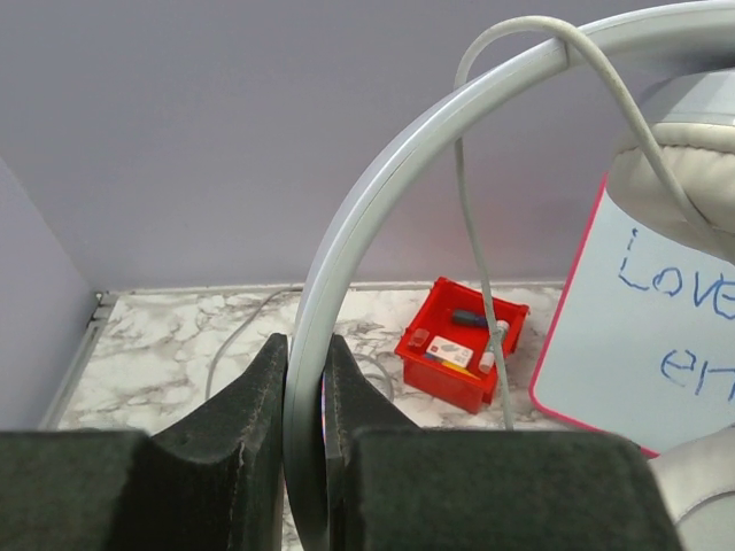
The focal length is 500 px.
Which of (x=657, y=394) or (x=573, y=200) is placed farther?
(x=573, y=200)

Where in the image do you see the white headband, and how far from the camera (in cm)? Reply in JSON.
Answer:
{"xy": [358, 218], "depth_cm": 10.7}

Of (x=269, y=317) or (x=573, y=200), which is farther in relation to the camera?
(x=269, y=317)

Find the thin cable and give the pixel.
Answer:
(471, 230)

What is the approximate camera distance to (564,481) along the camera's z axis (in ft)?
0.107

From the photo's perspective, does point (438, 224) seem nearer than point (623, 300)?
No

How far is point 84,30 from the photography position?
0.519 metres

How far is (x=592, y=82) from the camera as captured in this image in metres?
0.559

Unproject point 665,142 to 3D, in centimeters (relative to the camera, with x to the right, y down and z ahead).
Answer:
(6.9, -3.1, 12.1)

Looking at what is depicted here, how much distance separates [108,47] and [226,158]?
0.180 m

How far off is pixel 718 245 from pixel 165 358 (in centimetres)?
70.2

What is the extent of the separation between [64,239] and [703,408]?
869 millimetres

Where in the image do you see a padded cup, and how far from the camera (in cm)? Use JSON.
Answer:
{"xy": [726, 172], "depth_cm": 11.1}

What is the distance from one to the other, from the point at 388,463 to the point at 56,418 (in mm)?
775

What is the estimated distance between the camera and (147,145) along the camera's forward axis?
2.047 ft

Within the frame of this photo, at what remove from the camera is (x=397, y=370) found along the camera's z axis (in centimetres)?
67.3

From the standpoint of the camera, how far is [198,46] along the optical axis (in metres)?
0.532

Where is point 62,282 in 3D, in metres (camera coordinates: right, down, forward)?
(-0.479, 0.012, 0.744)

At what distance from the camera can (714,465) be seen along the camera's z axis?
0.168m

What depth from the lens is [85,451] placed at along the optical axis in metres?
0.032
